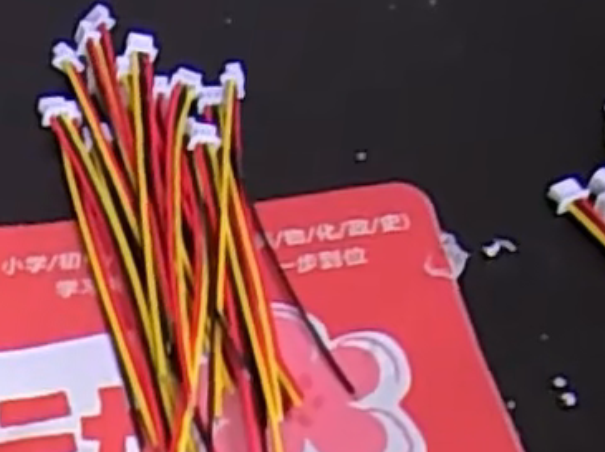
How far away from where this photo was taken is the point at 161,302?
16.5 cm

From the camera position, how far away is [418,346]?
16.4 cm

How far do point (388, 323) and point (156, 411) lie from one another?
0.123ft

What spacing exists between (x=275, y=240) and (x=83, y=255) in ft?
0.10

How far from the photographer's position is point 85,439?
0.15 meters

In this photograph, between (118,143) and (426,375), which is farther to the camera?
(118,143)

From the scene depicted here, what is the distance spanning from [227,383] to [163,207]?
34 mm

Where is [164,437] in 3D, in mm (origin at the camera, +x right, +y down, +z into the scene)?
(-19, 30, 152)

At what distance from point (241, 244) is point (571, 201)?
0.06 meters

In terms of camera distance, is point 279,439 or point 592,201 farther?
point 592,201

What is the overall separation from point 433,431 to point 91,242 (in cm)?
6.2

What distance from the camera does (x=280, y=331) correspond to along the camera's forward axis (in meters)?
0.17

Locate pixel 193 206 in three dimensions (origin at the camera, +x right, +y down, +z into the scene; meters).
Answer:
(-0.018, -0.003, 0.177)

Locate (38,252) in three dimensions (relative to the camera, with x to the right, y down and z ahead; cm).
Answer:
(-4.2, 0.4, 17.3)

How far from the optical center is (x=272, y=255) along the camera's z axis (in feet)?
0.57

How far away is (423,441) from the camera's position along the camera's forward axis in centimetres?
15.0

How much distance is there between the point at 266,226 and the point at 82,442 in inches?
1.88

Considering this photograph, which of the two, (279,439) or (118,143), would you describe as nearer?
(279,439)

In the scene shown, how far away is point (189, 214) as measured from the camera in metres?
0.18

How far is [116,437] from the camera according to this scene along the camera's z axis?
15.2 cm

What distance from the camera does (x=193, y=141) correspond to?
18.6 centimetres
